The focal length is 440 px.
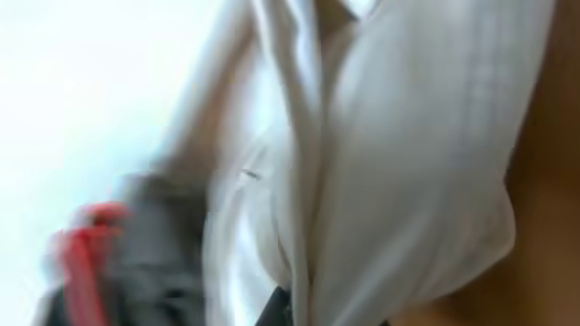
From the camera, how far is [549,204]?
17.7cm

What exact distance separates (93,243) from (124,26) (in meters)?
0.167

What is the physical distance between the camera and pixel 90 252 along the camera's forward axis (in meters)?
0.340

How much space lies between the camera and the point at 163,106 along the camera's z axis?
41.1 cm

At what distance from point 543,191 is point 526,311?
53mm

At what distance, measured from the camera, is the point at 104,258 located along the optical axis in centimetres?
32.2

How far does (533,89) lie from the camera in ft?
0.601

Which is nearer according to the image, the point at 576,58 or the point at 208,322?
the point at 576,58

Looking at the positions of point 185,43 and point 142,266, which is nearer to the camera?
point 142,266

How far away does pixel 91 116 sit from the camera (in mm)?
387

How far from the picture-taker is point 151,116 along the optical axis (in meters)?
0.414

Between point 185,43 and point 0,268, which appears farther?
point 0,268

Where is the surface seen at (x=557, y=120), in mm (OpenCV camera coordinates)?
(114, -18, 176)

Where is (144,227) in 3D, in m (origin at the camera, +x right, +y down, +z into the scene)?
(-0.100, 0.044, 0.311)

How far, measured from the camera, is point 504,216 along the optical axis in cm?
19.1

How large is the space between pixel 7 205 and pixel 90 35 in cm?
19.8

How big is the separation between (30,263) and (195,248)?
0.903 feet
